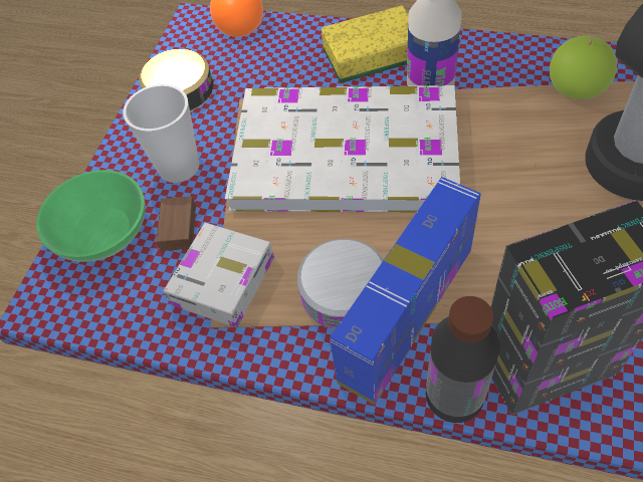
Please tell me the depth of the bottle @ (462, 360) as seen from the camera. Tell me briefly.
Roughly 48.7 centimeters.
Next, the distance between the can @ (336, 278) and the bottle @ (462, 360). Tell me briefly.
About 17.2 centimeters apart.
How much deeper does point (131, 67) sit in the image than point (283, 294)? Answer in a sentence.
It's 121.8 centimeters farther away.
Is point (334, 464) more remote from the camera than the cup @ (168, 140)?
yes
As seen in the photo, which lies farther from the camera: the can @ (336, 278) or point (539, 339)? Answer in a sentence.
It would be the can @ (336, 278).
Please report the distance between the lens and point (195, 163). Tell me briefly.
75.2 centimeters or so.
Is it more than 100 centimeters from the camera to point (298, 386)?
no
